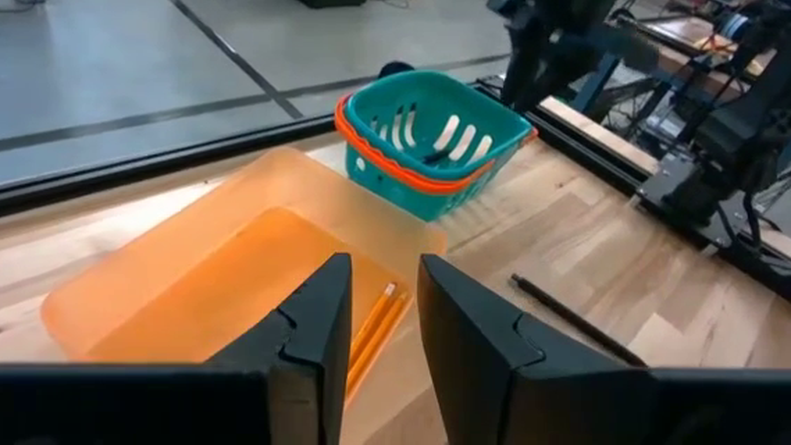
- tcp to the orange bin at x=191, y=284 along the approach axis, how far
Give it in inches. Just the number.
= 9.1
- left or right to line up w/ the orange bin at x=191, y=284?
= left
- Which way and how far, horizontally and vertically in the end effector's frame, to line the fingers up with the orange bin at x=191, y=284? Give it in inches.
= left by 5.7 / down by 5.5
